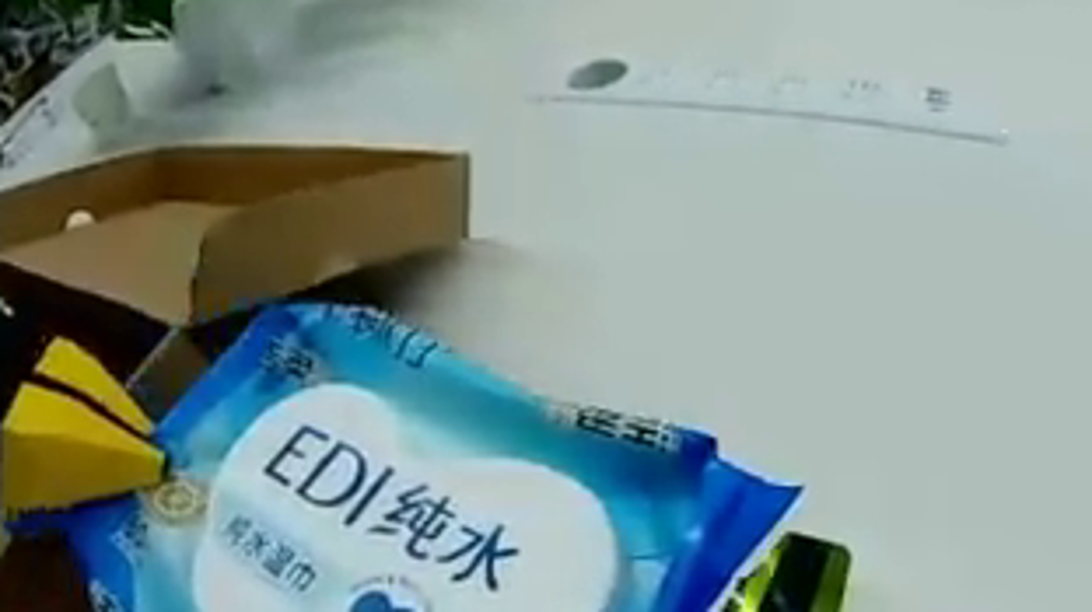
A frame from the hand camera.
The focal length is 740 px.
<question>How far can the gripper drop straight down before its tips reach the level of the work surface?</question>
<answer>To bring its tips level with the work surface, the hand must descend 7.4 centimetres.</answer>
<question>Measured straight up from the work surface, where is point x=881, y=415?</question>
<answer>Relative to the work surface, the height of point x=881, y=415 is 0.0 centimetres.</answer>
